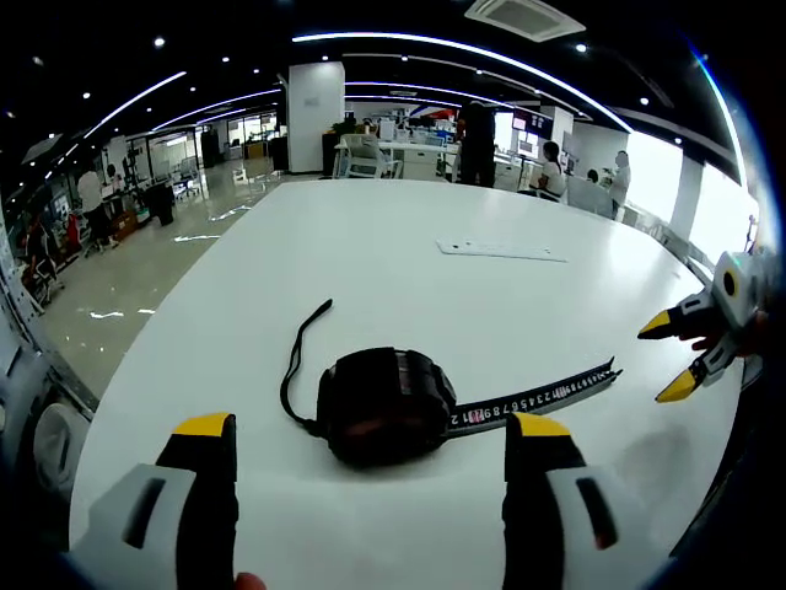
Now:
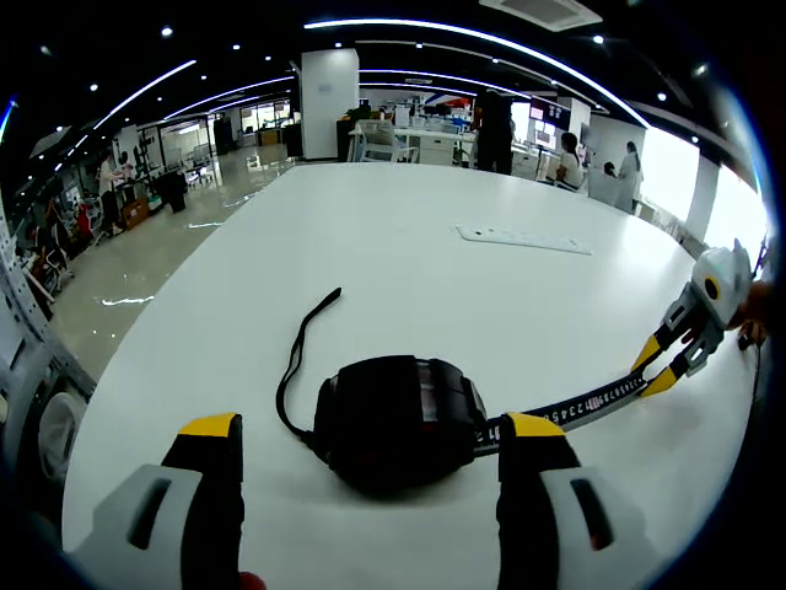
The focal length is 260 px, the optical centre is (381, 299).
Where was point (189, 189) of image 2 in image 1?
[177, 202]
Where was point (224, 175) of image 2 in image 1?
[210, 188]
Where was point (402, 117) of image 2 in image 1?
[386, 130]
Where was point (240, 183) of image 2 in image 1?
[226, 197]
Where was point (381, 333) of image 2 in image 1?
[369, 337]
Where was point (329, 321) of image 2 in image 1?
[323, 327]
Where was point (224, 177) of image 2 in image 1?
[210, 190]
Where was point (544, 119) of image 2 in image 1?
[527, 129]
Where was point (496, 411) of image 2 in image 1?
[471, 400]
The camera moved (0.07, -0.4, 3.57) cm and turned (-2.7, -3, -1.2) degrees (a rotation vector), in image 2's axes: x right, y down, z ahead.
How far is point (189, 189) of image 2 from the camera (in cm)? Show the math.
In image 1: (177, 202)
Lens distortion: too large to triangulate
Depth by eye ≈ 351.7 cm
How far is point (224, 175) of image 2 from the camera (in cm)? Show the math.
In image 1: (210, 188)
Lens distortion: too large to triangulate
Depth by eye ≈ 387.5 cm
